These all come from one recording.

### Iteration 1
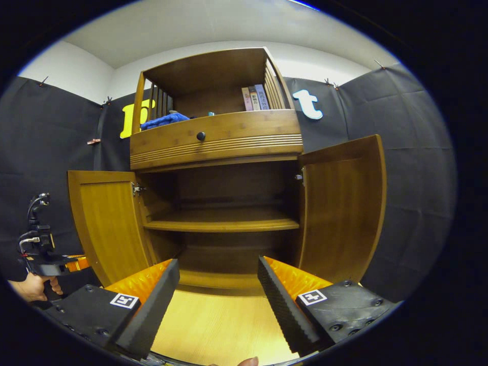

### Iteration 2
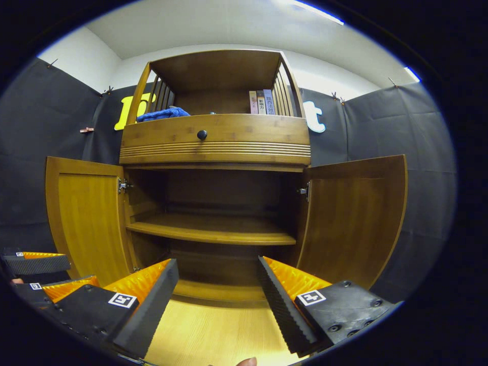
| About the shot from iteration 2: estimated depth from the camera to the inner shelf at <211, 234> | 44.8 cm |
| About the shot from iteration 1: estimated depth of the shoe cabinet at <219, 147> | 44.5 cm |
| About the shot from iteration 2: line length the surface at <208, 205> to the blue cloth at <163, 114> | 52.7 cm |
